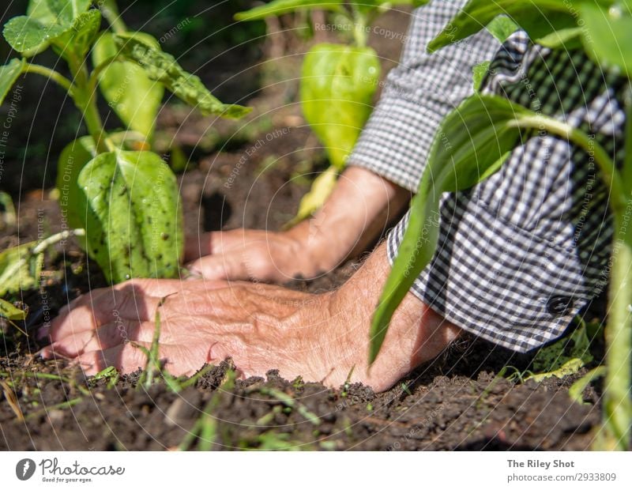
<question>Looking from the camera, how much further away is the leaf with dark spots at x=132, y=216 than the large green leaf at x=441, y=175? Use centimetres. Reply in plain English.</question>
<answer>In this image, the leaf with dark spots at x=132, y=216 is behind the large green leaf at x=441, y=175 by roughly 11.5 centimetres.</answer>
<question>The spot at pixel x=583, y=92 and the spot at pixel x=355, y=190: which one is nearer to the camera? Reply in plain English.</question>
<answer>Of the spot at pixel x=583, y=92 and the spot at pixel x=355, y=190, the one in front from the camera's view is the spot at pixel x=583, y=92.</answer>
<question>Not the pixel distance, the real one: how far is the large green leaf at x=441, y=175 from the leaf with dark spots at x=132, y=216? Use centimetres. Reply in plain English.</question>
<answer>The 3D distance between the large green leaf at x=441, y=175 and the leaf with dark spots at x=132, y=216 comes to 19.4 centimetres.</answer>
<question>Give the depth of the spot at pixel x=95, y=229 relative to the camera. Use centimetres. Reply in plain English.</question>
<answer>In camera coordinates, the spot at pixel x=95, y=229 has a depth of 55.4 centimetres.</answer>
<question>How far away does the spot at pixel x=263, y=371 sit from the point where this was shot? Use centimetres. Reply in plain English.</question>
<answer>Along the camera's viewing axis, the spot at pixel x=263, y=371 is 52.7 centimetres out.</answer>
<question>If you stretched a string from the spot at pixel x=263, y=371 straight to the spot at pixel x=583, y=92, how long would it be? Use centimetres. Reply in plain English.</question>
<answer>Going straight from the spot at pixel x=263, y=371 to the spot at pixel x=583, y=92 covers 21.1 centimetres.</answer>
